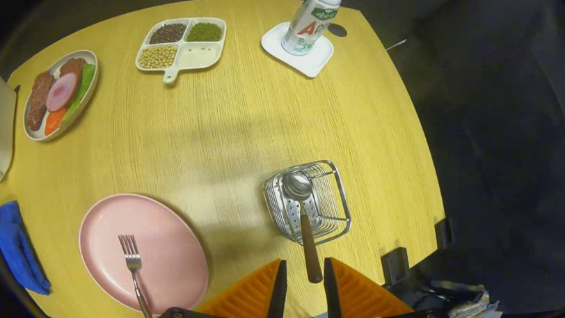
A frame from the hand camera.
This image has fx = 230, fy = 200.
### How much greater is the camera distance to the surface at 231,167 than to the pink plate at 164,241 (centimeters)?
approximately 6.7 centimetres

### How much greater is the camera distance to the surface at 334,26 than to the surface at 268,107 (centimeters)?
approximately 11.8 centimetres

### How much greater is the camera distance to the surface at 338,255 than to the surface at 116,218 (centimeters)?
approximately 8.8 centimetres

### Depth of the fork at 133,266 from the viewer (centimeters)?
approximately 24.5 centimetres

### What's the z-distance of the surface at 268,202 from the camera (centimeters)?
approximately 33.0 centimetres

